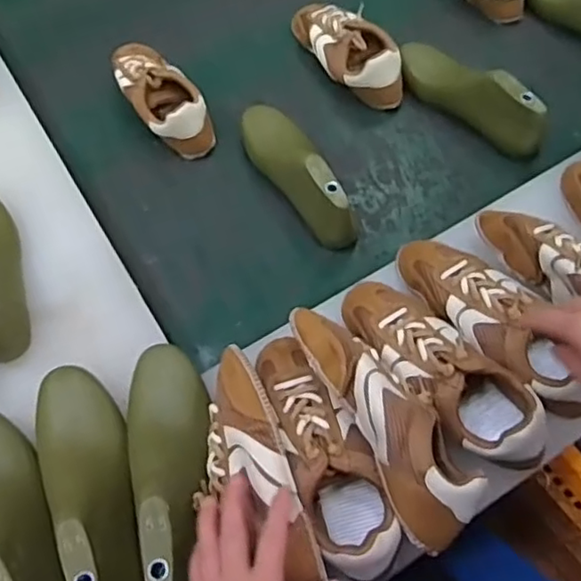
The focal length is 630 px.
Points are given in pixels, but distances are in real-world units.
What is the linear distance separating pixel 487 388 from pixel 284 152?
33.7 centimetres

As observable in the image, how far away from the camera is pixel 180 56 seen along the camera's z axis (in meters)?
0.902

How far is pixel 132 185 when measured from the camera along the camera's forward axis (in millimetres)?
784

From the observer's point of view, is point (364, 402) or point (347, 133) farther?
point (347, 133)

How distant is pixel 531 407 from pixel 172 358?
1.052 feet

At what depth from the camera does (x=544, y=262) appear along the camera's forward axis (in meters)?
0.596

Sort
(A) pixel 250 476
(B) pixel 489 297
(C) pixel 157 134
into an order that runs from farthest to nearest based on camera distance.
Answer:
1. (C) pixel 157 134
2. (B) pixel 489 297
3. (A) pixel 250 476

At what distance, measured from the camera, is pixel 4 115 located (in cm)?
79.5

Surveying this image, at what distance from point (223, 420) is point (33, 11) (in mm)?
754

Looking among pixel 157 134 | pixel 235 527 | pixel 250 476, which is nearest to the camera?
pixel 235 527

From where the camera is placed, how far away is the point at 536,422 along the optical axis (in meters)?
0.521

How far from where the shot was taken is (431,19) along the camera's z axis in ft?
3.100

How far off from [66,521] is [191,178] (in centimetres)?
44.6

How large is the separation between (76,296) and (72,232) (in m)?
0.081

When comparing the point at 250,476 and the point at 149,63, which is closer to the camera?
the point at 250,476

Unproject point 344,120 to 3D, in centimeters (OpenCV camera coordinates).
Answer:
(7.2, -22.7, 82.8)

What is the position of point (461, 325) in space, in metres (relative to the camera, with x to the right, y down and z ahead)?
(0.161, 0.032, 0.596)

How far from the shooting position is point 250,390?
53.1 centimetres

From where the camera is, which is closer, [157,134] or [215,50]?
[157,134]

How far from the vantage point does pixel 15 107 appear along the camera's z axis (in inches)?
31.61

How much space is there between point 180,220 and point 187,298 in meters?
0.108

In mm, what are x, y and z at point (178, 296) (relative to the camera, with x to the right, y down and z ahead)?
(-128, 7, 710)

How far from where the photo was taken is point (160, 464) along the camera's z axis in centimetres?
51.3
